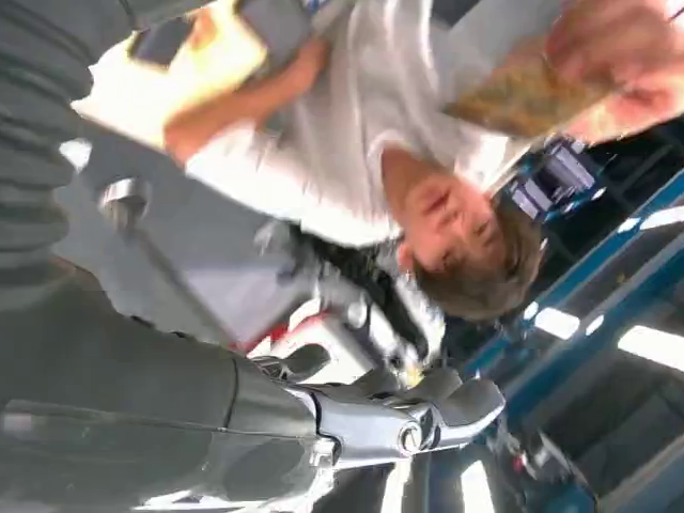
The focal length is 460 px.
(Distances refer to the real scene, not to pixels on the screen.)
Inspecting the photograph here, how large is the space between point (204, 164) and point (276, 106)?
0.139 metres

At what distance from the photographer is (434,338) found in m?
2.035

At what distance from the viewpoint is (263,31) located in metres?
0.608

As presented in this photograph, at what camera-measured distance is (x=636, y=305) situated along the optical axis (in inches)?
143.27

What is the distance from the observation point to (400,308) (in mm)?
1997

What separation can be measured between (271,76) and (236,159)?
0.140 meters

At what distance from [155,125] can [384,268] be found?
5.145ft

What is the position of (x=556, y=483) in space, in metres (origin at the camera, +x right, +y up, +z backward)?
(0.944, -1.002, -1.941)

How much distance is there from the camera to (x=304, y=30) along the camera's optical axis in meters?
0.662

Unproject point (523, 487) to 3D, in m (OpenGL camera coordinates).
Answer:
(0.828, -1.058, -2.027)

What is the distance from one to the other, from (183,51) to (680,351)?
3.051 meters

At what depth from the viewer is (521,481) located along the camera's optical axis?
203.9 cm

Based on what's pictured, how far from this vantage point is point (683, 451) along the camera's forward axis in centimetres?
187.1

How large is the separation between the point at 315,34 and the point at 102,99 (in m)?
0.325

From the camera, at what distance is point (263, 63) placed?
680mm

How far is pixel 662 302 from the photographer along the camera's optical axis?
3536 mm

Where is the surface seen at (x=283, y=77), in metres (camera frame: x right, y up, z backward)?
(-0.084, 0.265, -0.694)

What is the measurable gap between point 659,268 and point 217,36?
409.7cm
